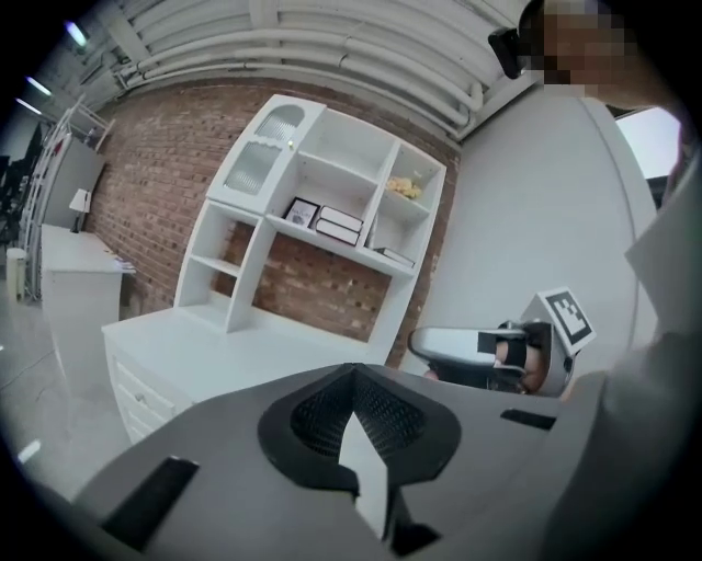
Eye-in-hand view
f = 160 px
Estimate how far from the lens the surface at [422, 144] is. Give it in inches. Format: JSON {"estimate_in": 41.3}
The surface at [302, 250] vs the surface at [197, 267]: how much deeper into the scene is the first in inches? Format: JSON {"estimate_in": 12.7}
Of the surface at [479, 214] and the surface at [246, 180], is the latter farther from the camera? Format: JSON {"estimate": false}
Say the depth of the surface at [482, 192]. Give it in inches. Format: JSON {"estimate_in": 33.0}
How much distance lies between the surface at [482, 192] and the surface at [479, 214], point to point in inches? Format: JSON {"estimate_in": 6.9}
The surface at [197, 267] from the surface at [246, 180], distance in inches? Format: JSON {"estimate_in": 17.7}
